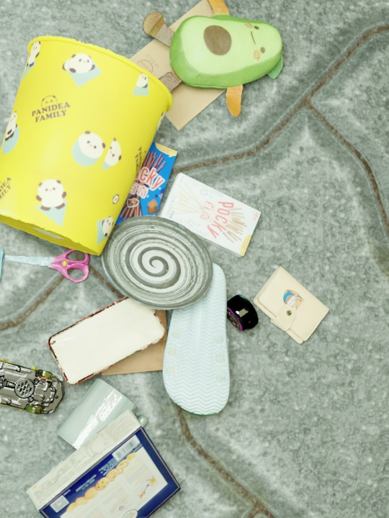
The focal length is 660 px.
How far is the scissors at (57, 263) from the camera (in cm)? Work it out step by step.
Opposite edges: (6, 254), (87, 277)
Physical span across the line of sight ≈ 13.3 cm
Span in the image = √((87 − 6)² + (277 − 254)²) = 84 px
Depth = focal length × physical span / span in the image = 660 × 13.3 / 84 = 104.5 cm
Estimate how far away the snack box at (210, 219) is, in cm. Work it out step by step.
Opposite edges: (167, 193), (252, 235)
Physical span across the line of sight ≈ 15.8 cm
Span in the image = √((252 − 167)² + (235 − 193)²) = 95 px
Depth = focal length × physical span / span in the image = 660 × 15.8 / 95 = 109.8 cm
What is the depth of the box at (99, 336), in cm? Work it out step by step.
Opposite edges: (57, 364), (155, 311)
Physical span across the line of sight ≈ 17.0 cm
Span in the image = √((155 − 57)² + (364 − 311)²) = 111 px
Depth = focal length × physical span / span in the image = 660 × 17.0 / 111 = 101.1 cm
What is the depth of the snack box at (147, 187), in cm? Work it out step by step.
Opposite edges: (155, 142), (120, 222)
Physical span across the line of sight ≈ 14.4 cm
Span in the image = √((155 − 120)² + (222 − 142)²) = 87 px
Depth = focal length × physical span / span in the image = 660 × 14.4 / 87 = 109.2 cm
